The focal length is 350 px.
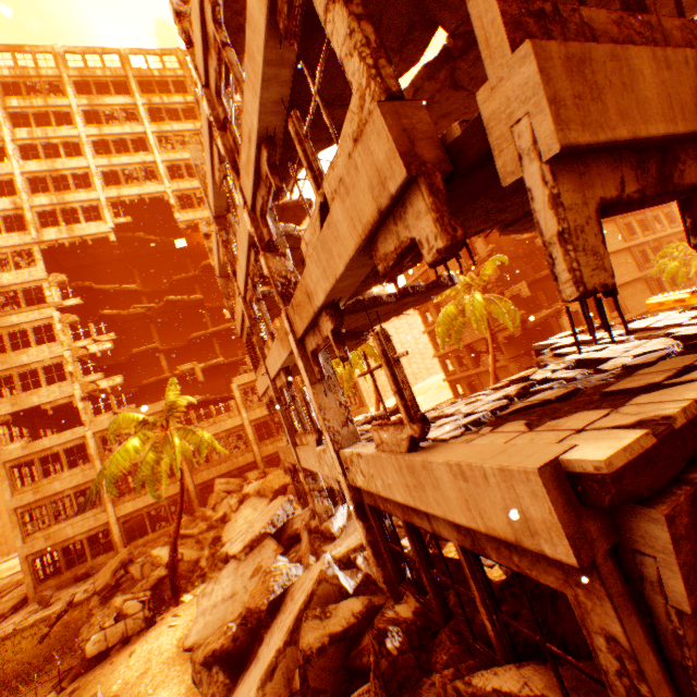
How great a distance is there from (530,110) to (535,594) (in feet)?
18.1

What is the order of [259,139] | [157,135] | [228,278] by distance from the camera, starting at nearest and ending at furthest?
1. [259,139]
2. [228,278]
3. [157,135]

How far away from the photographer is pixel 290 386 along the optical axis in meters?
10.1

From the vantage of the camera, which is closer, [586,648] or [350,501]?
[586,648]

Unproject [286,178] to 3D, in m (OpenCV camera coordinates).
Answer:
(-1.26, -3.48, 7.12)

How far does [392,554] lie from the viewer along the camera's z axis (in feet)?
20.9

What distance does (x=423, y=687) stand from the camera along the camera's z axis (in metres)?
4.19

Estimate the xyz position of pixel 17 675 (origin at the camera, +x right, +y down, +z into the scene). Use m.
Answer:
(-12.93, 12.80, 13.63)

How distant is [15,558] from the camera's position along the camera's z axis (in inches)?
1837

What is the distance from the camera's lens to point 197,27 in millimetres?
6949

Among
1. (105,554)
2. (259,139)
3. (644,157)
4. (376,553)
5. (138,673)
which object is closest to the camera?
(644,157)

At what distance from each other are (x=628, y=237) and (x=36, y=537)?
5412 cm

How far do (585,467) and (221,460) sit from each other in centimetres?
2775

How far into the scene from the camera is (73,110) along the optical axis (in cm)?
2927

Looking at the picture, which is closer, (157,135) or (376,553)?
(376,553)

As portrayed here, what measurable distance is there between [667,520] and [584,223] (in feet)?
6.38

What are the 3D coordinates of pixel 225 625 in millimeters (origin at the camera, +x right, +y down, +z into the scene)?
(-2653, 6002, 7547)

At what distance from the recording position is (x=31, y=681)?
514 inches

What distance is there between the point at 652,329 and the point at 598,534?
21.3 feet

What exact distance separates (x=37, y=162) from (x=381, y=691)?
3908 cm

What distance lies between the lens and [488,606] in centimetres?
383

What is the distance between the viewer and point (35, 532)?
72.9 ft

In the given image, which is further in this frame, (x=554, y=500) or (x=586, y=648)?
(x=586, y=648)
